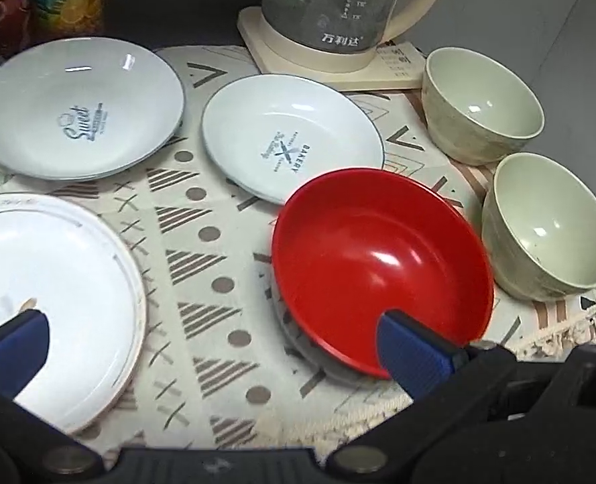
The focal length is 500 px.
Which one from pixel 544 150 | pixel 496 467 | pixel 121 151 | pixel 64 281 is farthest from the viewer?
pixel 544 150

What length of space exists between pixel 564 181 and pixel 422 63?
0.793 ft

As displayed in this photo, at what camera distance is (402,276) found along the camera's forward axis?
0.39 meters

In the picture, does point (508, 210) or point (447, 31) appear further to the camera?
point (447, 31)

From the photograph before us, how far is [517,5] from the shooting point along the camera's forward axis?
83.6cm

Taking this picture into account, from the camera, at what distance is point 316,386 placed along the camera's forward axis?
13.86 inches

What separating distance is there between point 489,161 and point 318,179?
0.842 ft

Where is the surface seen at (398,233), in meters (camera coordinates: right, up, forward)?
(0.081, 0.006, 0.395)

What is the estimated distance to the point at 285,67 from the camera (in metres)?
0.52

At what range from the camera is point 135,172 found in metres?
0.42

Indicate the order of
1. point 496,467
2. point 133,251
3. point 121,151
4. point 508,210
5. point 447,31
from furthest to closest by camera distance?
point 447,31 → point 508,210 → point 121,151 → point 133,251 → point 496,467

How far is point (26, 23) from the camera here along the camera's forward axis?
44.2 cm

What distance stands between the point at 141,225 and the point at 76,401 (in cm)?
15.6

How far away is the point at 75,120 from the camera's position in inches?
16.95

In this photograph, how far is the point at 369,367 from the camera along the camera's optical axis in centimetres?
28.4

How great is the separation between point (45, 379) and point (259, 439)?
15.0cm

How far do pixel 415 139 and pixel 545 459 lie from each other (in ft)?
1.66

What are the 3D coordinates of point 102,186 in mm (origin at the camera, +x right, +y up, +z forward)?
(-165, 46, 399)

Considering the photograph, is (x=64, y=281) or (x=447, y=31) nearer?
(x=64, y=281)

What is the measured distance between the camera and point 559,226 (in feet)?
1.54

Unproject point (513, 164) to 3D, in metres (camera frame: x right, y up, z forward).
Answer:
(0.210, 0.069, 0.445)

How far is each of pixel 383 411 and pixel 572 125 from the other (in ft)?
3.09

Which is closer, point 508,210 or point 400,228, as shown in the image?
point 400,228
